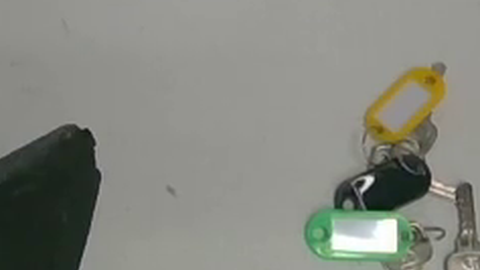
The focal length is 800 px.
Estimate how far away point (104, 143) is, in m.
0.349
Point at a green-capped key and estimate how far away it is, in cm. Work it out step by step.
Location: (341, 236)
Endpoints: (304, 233), (410, 238)
Size in the image = sqrt((410 - 304)^2 + (238 - 233)^2) = 106 px
Real size: about 4.8 cm
Depth = focal length * real size / size in the image = 800 * 4.8 / 106 = 36.2 cm
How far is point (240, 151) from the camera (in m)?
0.363
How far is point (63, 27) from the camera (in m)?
0.364
